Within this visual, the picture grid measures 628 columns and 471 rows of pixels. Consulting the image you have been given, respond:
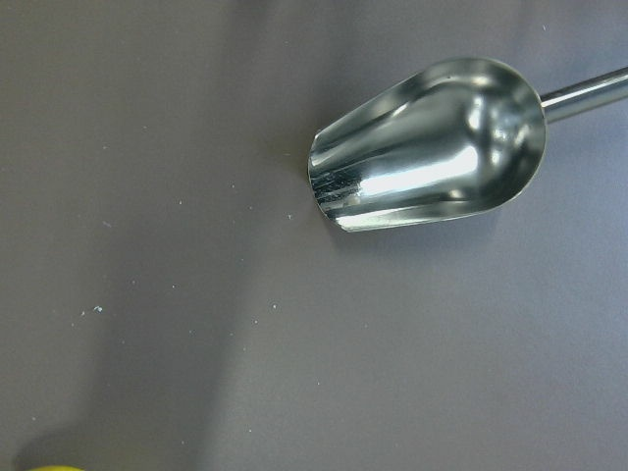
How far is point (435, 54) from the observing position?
1.057ft

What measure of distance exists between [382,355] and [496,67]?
20.4 cm

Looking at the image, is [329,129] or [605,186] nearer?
[329,129]

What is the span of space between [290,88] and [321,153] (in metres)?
0.054

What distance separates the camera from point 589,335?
1.070 feet

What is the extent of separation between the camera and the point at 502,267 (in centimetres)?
32.3

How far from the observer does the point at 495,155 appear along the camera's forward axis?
29.2 centimetres

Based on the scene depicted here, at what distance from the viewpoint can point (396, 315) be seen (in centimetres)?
32.0

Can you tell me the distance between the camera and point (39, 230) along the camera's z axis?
1.012ft

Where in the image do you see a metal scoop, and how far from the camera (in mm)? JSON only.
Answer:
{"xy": [432, 147], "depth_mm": 295}

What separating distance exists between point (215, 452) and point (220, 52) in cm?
27.7

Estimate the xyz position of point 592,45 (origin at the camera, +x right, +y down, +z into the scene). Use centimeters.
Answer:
(20.1, -13.7, 32.7)

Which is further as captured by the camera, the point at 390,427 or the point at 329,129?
the point at 390,427

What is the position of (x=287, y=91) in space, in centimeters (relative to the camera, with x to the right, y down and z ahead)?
(-2.0, -9.9, 31.7)

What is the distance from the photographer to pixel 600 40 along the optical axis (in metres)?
0.328

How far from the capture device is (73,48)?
0.310 meters

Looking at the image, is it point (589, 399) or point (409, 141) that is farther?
point (589, 399)

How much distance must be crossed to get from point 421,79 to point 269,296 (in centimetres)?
17.5
